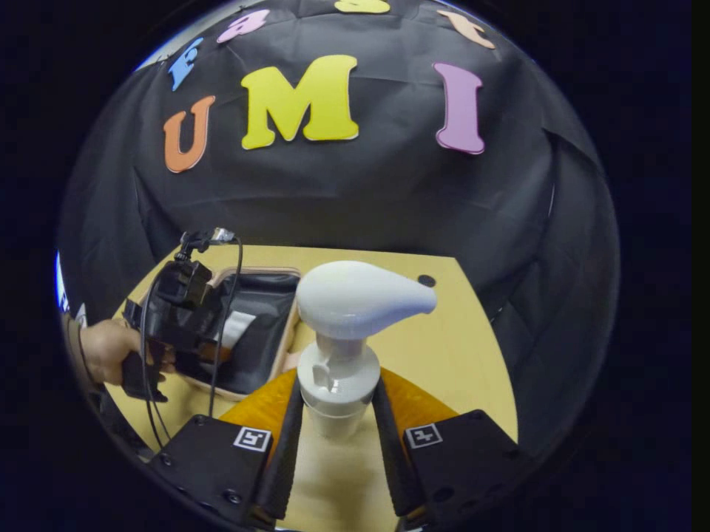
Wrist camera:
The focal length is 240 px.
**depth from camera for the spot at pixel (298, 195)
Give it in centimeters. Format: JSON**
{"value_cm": 64.8}

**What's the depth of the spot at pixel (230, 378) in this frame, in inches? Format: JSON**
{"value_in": 12.6}

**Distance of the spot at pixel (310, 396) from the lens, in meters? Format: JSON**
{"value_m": 0.093}

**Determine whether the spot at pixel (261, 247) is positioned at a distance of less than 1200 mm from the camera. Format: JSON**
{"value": true}

